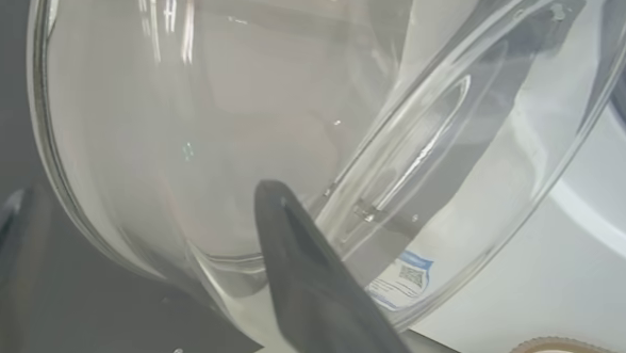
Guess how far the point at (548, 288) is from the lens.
It's about 61.1 cm away.
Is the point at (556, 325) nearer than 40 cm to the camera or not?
no
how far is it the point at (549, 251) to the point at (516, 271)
I get 4.1 cm.
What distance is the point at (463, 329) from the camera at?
I'd estimate 68.1 cm.
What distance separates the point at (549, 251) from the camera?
Somewhere near 58.5 cm.
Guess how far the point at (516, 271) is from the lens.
Roughly 61.0 cm from the viewpoint.
